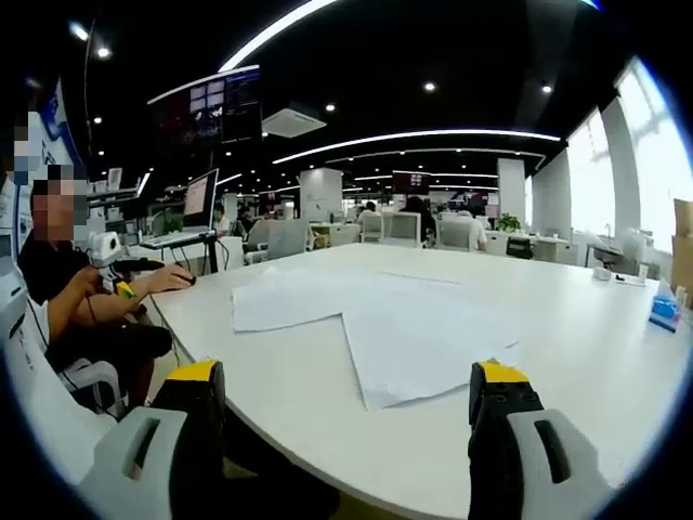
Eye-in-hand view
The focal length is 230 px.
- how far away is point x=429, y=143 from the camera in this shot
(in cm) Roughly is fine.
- 472 cm
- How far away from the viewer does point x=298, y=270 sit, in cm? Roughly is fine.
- 74 cm
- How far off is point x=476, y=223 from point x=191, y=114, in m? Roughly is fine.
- 2.68 m
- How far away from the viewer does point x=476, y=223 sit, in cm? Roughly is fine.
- 225 cm
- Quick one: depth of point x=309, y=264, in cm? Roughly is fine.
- 83 cm
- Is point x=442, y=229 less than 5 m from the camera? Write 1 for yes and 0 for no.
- 1
